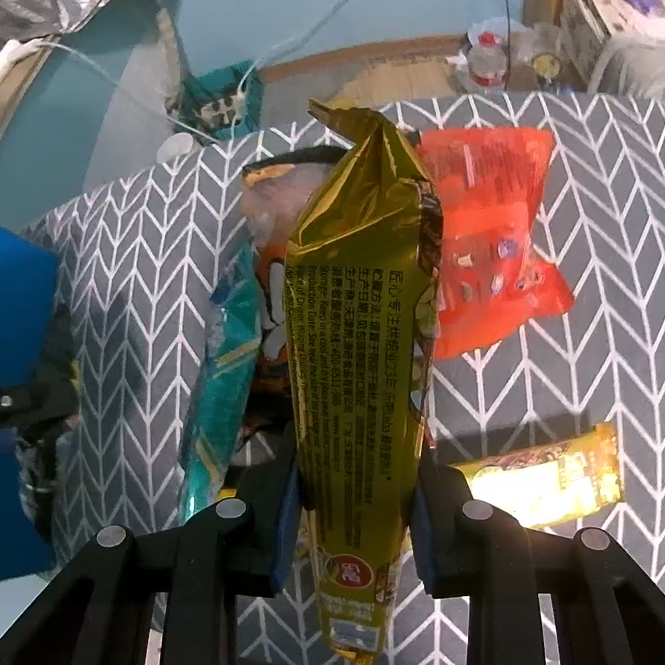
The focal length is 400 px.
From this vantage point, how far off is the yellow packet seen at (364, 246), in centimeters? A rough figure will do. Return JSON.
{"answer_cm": 7}
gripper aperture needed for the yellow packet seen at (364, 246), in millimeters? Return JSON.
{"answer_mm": 29}
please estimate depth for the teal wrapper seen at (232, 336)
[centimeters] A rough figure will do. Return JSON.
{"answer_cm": 16}
